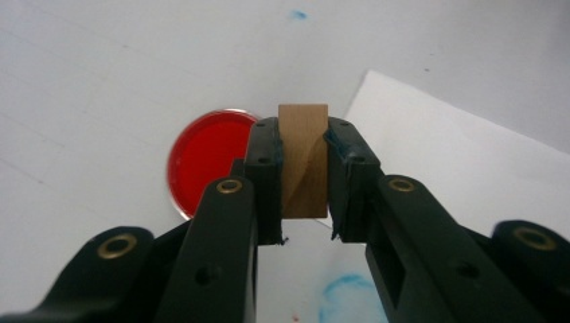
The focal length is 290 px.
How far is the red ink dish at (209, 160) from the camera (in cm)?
18.8
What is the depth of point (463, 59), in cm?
19.6
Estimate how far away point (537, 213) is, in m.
0.173
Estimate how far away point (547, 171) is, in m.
0.176
